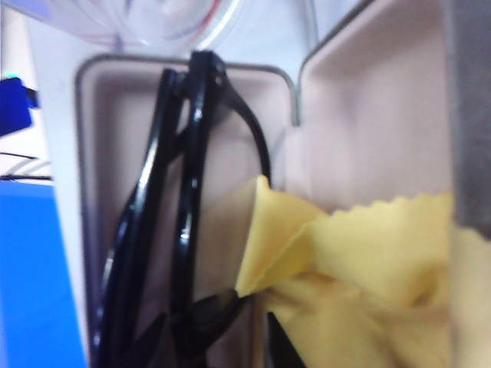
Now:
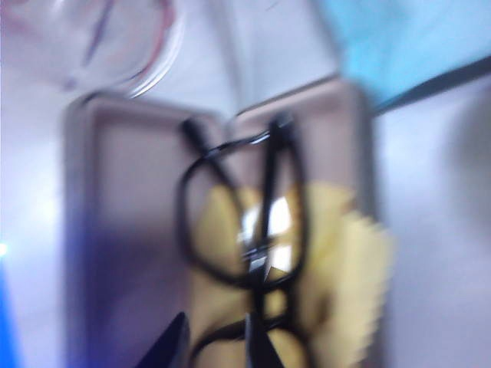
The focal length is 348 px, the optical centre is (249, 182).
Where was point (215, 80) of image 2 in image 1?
[295, 27]
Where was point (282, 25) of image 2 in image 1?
out of view
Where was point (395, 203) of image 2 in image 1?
out of view
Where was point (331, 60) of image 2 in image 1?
out of view
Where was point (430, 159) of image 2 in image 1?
out of view
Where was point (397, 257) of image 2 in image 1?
out of view
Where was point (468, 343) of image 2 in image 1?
out of view
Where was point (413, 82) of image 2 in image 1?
out of view
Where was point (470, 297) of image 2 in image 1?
out of view
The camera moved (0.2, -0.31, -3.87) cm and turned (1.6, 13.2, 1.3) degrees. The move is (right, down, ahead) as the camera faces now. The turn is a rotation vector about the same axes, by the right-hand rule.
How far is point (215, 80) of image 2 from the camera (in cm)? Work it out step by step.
In image 1: (295, 27)
Lens distortion: small
With the camera's turn undone = (295, 27) rotated by (-1.6, -13.2, -1.3) degrees = (211, 39)
Disparity in y = 39 - 80 = -41 px
Pixels from centre = 39 - 182 = -143 px
Depth = (focal length * move down - pixels from centre * move ahead) / disparity = (348 * (-0.31) - (-143) * (-3.87)) / (-41) = (-107.88 - 553.41) / (-41) = -661.29 / (-41) = 16.1 cm
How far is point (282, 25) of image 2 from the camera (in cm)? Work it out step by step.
In image 1: out of view, so can't triangulate
Depth: about 15.9 cm
